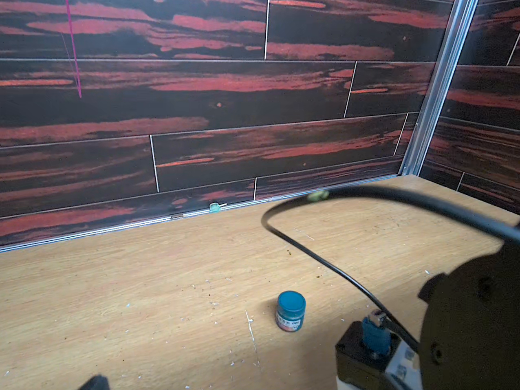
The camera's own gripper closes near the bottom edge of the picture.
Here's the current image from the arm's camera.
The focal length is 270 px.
Prompt: How far do I shift left or right to line up with the paint jar at 291,302?
Response: Around 2.4 inches to the right.

Prompt: 20 inches forward along the gripper axis — would that still leave it short of the paint jar at 291,302?
Response: No.

